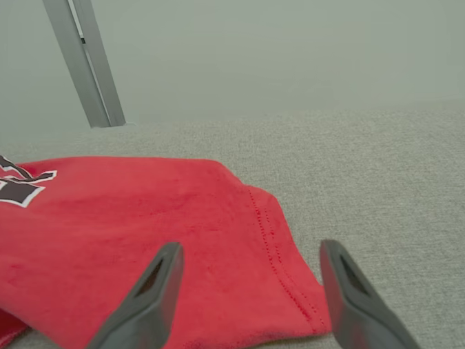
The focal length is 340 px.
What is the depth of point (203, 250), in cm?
18.3
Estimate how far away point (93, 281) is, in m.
0.16
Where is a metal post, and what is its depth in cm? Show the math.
Pixel: (80, 52)
Edge pixels: (64, 55), (103, 44)
Apparent size = √((103 − 64)² + (55 − 44)²) = 41 px
Actual size ≈ 7.5 cm
Distance = focal length × actual size / apparent size = 340 × 7.5 / 41 = 62.2 cm
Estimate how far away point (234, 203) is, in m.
0.20
